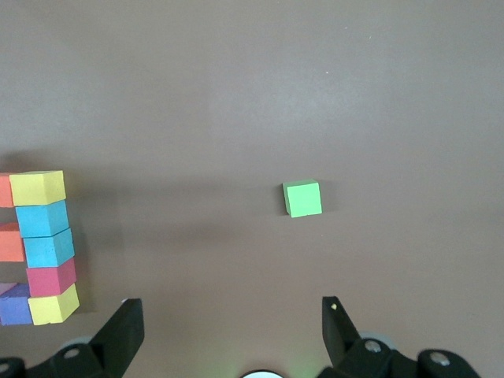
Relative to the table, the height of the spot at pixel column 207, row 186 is 0 mm.
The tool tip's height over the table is 462 mm.
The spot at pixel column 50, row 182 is 40 mm above the table.
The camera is 612 mm above the table.
